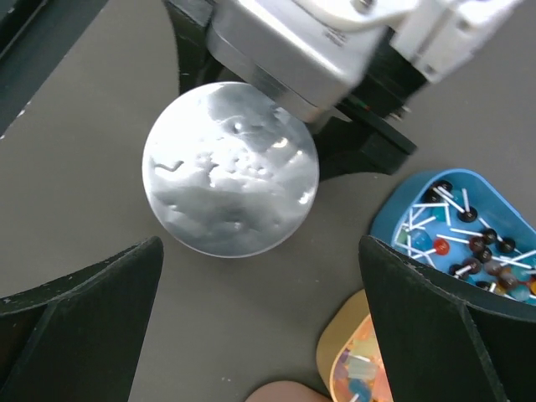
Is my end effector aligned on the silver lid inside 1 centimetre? no
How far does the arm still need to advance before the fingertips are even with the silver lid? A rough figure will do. 4 centimetres
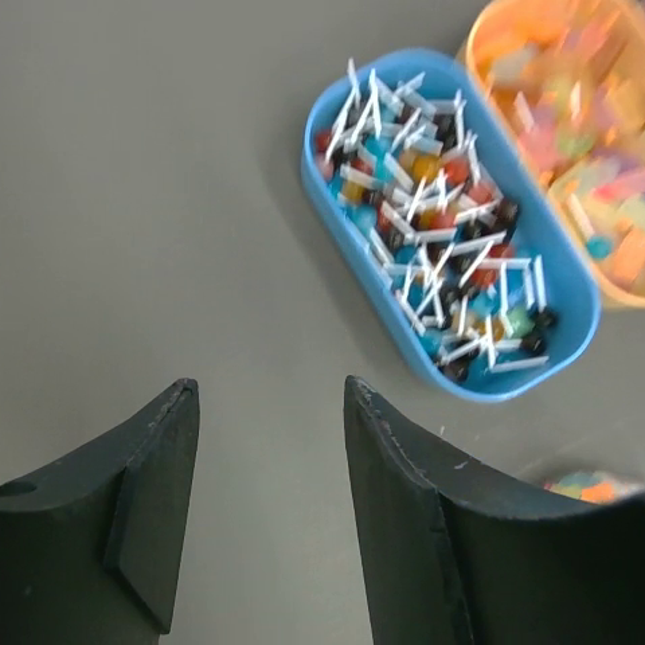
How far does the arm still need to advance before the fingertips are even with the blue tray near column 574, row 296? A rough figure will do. 11 centimetres
